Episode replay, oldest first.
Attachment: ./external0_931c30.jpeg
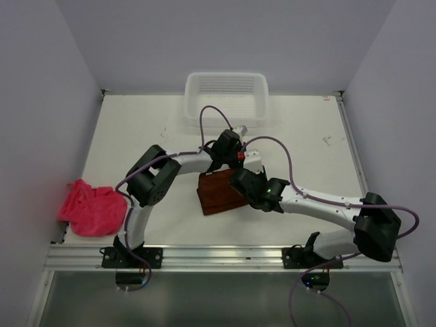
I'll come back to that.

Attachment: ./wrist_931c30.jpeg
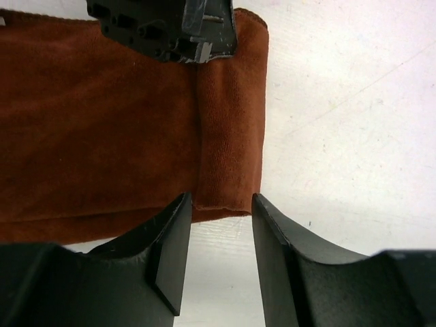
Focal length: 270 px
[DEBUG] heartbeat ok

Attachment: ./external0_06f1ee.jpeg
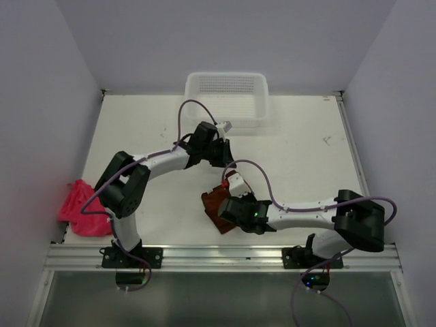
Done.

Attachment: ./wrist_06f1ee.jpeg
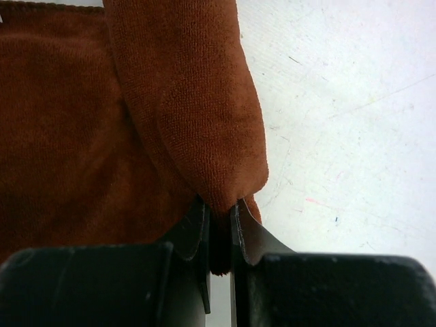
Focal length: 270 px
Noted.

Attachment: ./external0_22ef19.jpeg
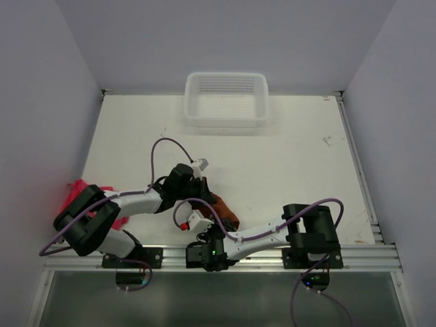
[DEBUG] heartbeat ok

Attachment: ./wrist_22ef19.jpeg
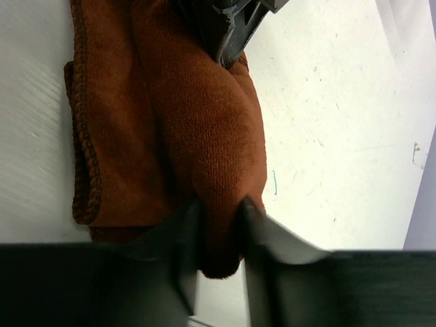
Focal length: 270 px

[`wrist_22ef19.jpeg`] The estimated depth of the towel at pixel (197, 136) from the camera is 5.0 inches.
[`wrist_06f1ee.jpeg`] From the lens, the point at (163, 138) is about 5.3 inches away.
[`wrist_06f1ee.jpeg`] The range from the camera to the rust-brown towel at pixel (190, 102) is 5.2 inches.
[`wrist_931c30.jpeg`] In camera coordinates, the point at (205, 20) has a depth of 6.2 inches.
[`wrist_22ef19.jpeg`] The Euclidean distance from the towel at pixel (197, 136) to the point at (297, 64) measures 7.3 inches.
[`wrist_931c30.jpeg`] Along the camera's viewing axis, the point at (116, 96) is 7.7 inches out.
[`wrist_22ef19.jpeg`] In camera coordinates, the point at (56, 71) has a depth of 5.3 inches.
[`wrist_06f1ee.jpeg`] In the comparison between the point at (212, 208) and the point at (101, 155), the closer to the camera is the point at (212, 208).
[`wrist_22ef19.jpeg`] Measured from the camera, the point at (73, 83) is 5.2 inches away.
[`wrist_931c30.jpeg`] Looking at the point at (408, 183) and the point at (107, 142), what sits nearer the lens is the point at (107, 142).
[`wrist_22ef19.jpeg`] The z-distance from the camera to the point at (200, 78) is 5.2 inches.
